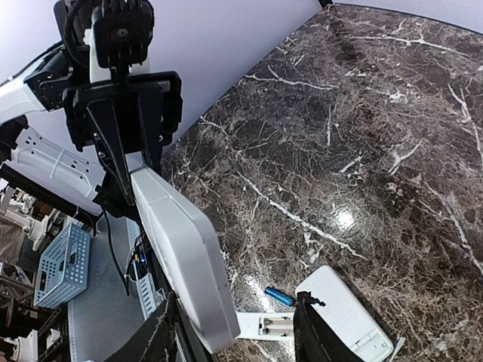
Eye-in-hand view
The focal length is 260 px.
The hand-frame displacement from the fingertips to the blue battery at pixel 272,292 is 4.9 centimeters right, 17.5 centimeters down and 15.6 centimeters forward.
